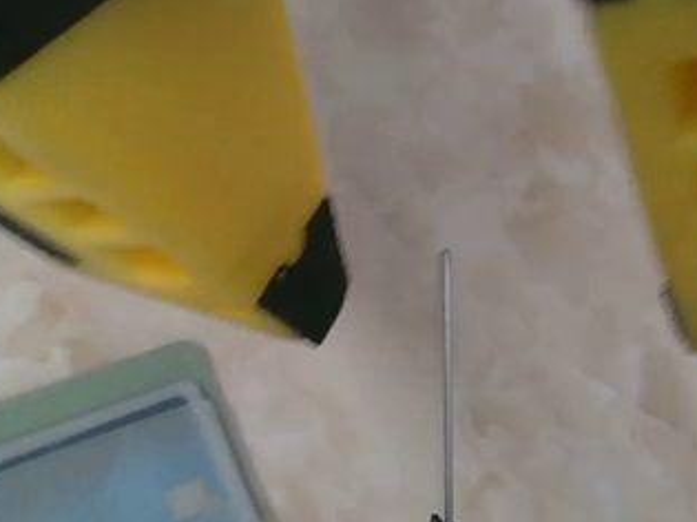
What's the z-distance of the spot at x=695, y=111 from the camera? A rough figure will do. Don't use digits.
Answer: Sixty-five millimetres.
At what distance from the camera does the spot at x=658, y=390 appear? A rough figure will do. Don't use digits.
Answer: Three hundred thirty-seven millimetres.
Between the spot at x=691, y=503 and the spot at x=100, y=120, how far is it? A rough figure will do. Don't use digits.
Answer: Two hundred ninety-three millimetres.
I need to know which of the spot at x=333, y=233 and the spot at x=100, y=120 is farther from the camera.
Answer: The spot at x=333, y=233.
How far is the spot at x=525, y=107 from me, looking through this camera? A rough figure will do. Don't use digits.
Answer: Three hundred seventy-one millimetres.
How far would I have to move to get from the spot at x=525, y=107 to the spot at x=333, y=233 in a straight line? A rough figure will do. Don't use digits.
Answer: Two hundred fifty-five millimetres.
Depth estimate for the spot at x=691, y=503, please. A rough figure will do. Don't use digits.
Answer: Three hundred twenty-one millimetres.
